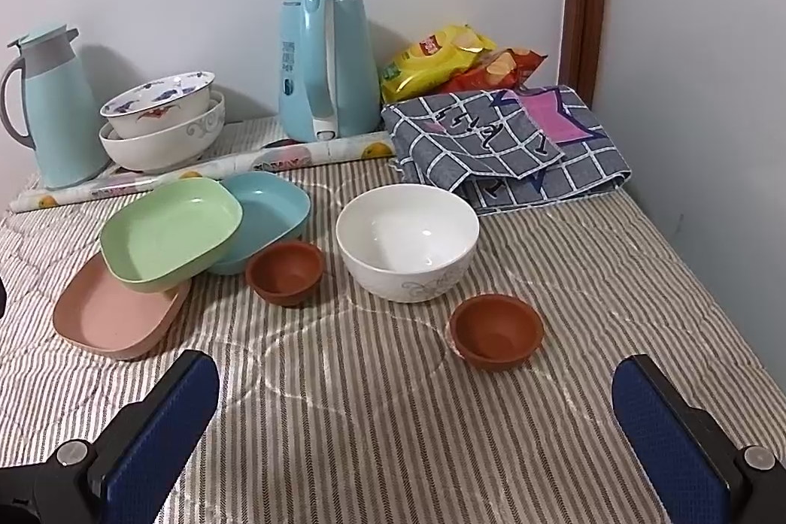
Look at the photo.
> If the robot picked up the white bowl near (407,240), would it need to carry it left or right to reach the blue plate near (268,210)?
left
> Is the white bowl near (407,240) less broad than 8 inches? (yes/no)
yes
> On the image's horizontal axis, does the white bowl near (407,240) fall left or right of the pink plate near (117,316)?
right
> The small brown bowl near (284,273) needs to end up where the white bowl near (407,240) is; how far left/right, up/down and forward/back should it go by the camera's axes? Measure in inches. Count right and down and forward as positive.
(+4.5, -1.2, +0.8)
> Toward the pink plate near (117,316) in the image: is the blue plate near (268,210) moved up or down?
down
> where is the pink plate near (117,316) relative to the green plate near (172,232) in camera left/right, up/down, forward/back terms? Measure in inches. Positive means right and down and forward.
(-1.6, +3.2, -2.0)
